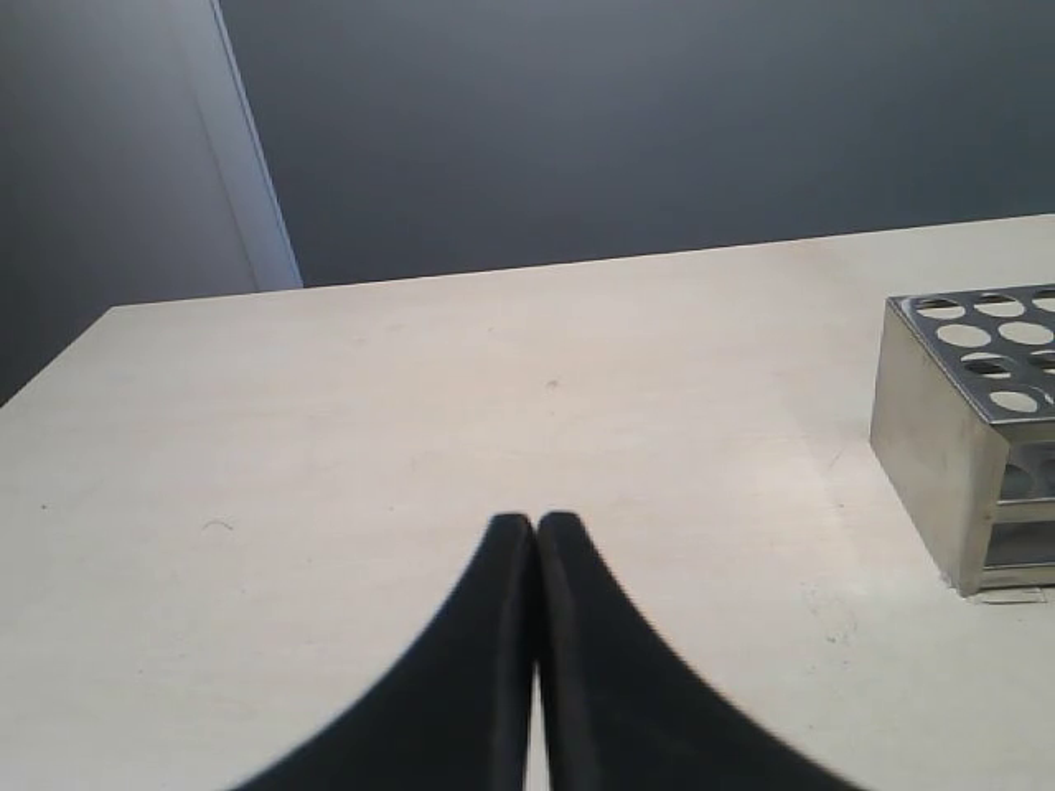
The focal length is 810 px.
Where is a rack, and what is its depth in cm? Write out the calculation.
Location: (932, 429)
Opposite edges: (962, 292), (962, 595)
Span in the image = 595 − 292 = 303 px
Real span ≈ 14.7 cm
Depth = focal length × real span ÷ span in the image = 810 × 14.7 ÷ 303 = 39.3 cm
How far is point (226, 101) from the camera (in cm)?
94.0
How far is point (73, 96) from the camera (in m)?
0.95
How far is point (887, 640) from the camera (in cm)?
33.3
